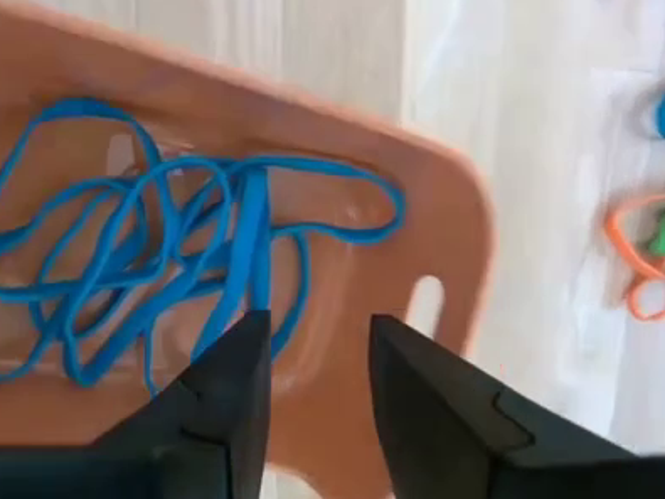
How far off is pixel (596, 363) from whoever took this picture in inches?
Answer:
Measured from the camera, pixel (596, 363) is 11.2 in away.
Estimate the distance from the camera to pixel (10, 235). [inches]
Answer:
The distance from the camera to pixel (10, 235) is 5.6 in.
Need the closer of pixel (588, 218) and pixel (261, 44) to the camera.
Answer:
In the comparison between pixel (588, 218) and pixel (261, 44), the closer to the camera is pixel (261, 44).
dist pixel (596, 363) to pixel (455, 26) in inches?
Answer:
Taking depth into account, pixel (596, 363) and pixel (455, 26) are 7.1 in apart.
Check: pixel (468, 64) nearer than 16 in to camera?
Answer:
Yes.
